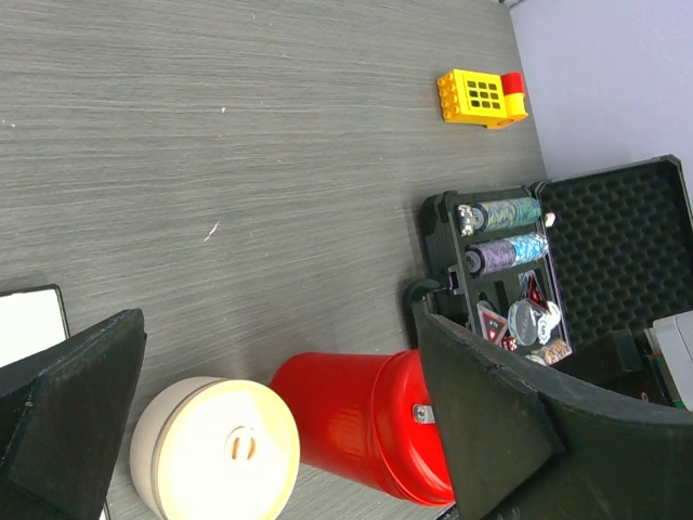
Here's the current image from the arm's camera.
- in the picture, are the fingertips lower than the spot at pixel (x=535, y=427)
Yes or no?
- no
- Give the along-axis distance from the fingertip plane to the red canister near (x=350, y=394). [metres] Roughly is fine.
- about 0.07 metres
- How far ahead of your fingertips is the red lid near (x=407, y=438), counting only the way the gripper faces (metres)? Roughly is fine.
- about 0.03 metres
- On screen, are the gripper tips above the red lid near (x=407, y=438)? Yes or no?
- yes
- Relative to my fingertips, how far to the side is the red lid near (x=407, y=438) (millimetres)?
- right by 81 millimetres
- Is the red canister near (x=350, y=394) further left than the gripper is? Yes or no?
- no
